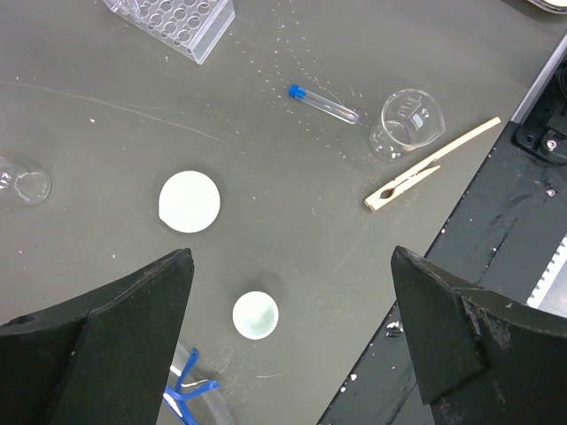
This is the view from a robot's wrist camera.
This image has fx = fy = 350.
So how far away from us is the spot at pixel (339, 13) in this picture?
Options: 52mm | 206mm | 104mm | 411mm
411mm
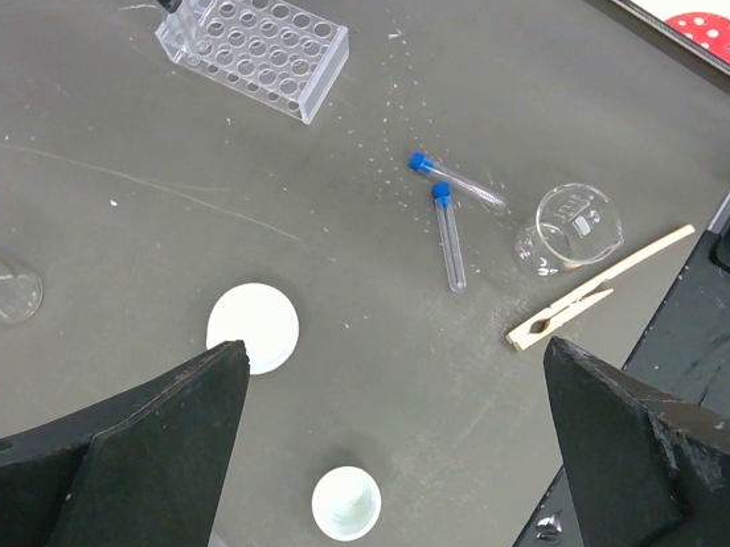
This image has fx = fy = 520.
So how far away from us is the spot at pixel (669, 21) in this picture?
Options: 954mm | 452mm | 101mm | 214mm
452mm
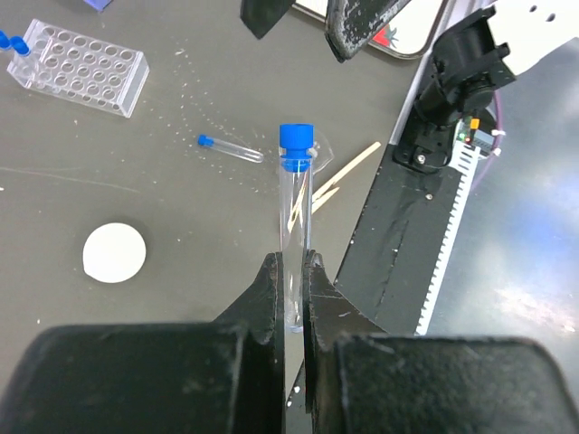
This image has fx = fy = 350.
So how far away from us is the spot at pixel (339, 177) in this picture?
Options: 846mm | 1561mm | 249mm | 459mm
459mm
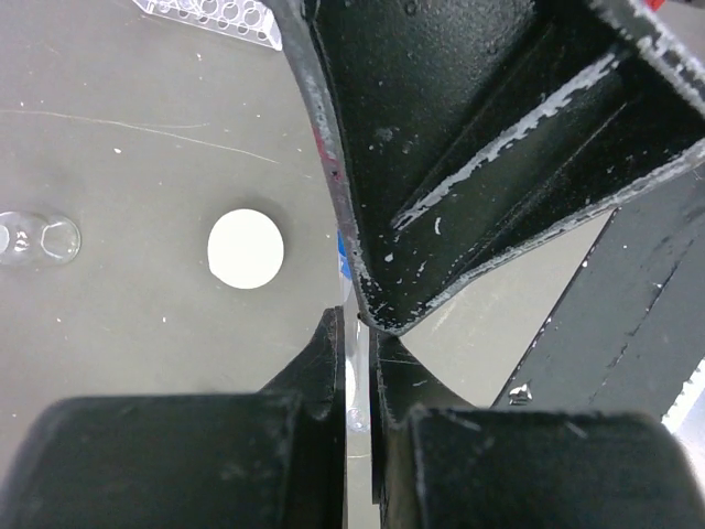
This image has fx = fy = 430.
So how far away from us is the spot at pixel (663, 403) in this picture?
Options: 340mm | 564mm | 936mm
340mm
